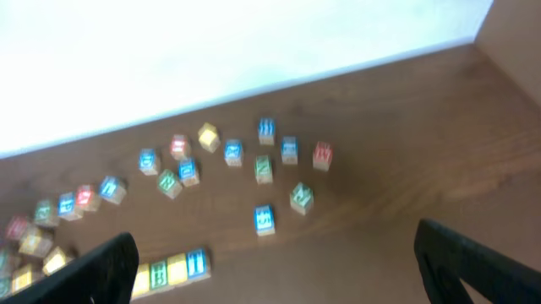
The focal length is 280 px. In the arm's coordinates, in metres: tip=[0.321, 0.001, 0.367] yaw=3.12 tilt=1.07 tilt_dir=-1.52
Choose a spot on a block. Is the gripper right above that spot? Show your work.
Block: pixel (264, 218)
Where the gripper would land: below the image
Error right in the image ~ -0.051 m
Error up in the image ~ 0.152 m
Image right, in the arm's axes = (cos(yaw), sin(yaw)) = (cos(3.12), sin(3.12)) = (-1.000, 0.022)
Image up, in the arm's axes = (-sin(yaw), cos(yaw)) = (-0.022, -1.000)
Move = error right * image right + error up * image up = -0.051 * (-1.000, 0.022) + 0.152 * (-0.022, -1.000) = (0.048, -0.153) m
Target = tip + move = (0.321, 0.001) + (0.048, -0.153) = (0.369, -0.152) m
Length of the move = sqrt(0.048**2 + (-0.153)**2) = 0.160 m
Lined up (within 0.02 m)? 0.160 >= 0.02, so no
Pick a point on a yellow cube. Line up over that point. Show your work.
Yellow cube: pixel (177, 270)
Where the gripper would land: below the image
Error right in the image ~ -0.188 m
Error up in the image ~ 0.073 m
Image right, in the arm's axes = (cos(yaw), sin(yaw)) = (cos(3.12), sin(3.12)) = (-1.000, 0.022)
Image up, in the arm's axes = (-sin(yaw), cos(yaw)) = (-0.022, -1.000)
Move = error right * image right + error up * image up = -0.188 * (-1.000, 0.022) + 0.073 * (-0.022, -1.000) = (0.186, -0.077) m
Target = tip + move = (0.321, 0.001) + (0.186, -0.077) = (0.507, -0.076) m
Length of the move = sqrt(0.186**2 + (-0.077)**2) = 0.201 m
Lined up before the move (within 0.02 m)? 0.201 >= 0.02, so no
